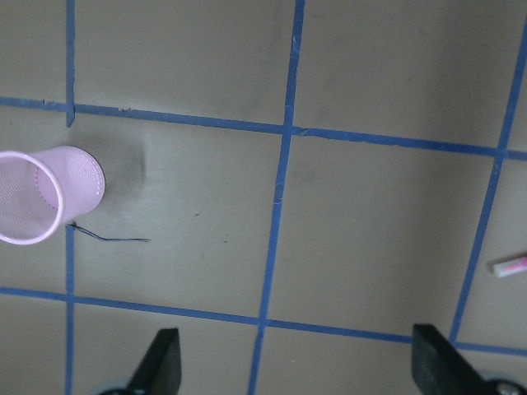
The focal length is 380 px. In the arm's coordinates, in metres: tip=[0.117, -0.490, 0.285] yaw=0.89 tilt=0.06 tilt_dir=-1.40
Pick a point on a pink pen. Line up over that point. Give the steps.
Pink pen: pixel (513, 267)
Going straight down, the gripper lands at: (286, 207)
Gap right in the image ≈ 0.267 m
Gap up in the image ≈ -0.077 m
Image right, in the arm's axes = (cos(yaw), sin(yaw)) = (cos(0.89), sin(0.89)) = (0.629, 0.777)
Image up, in the arm's axes = (-sin(yaw), cos(yaw)) = (-0.777, 0.629)
Move = gap right × image right + gap up × image up = 0.267 × (0.629, 0.777) + (-0.077) × (-0.777, 0.629) = (0.228, 0.159) m
Target = tip + move = (0.117, -0.490) + (0.228, 0.159) = (0.345, -0.331) m
Length of the move = √(0.228² + 0.159²) = 0.278 m
Lined up before moving (within 0.02 m)? 0.278 ≥ 0.02, so no
